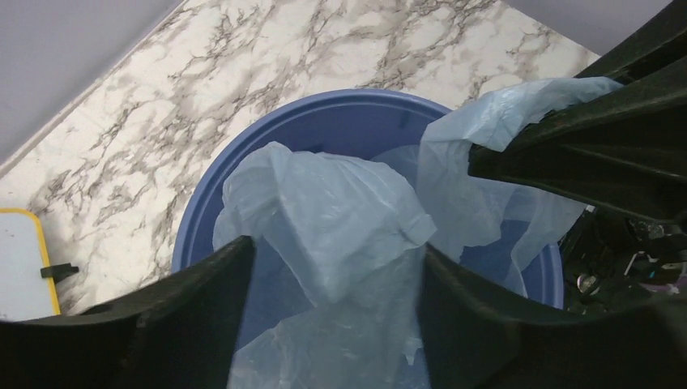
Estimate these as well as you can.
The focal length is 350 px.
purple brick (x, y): No purple brick in this image.
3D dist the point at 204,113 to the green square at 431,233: Green square not found.
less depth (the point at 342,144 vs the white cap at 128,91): Not found.
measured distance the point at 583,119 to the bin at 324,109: 17 centimeters.
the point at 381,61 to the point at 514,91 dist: 50 centimeters.
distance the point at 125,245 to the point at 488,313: 54 centimeters.
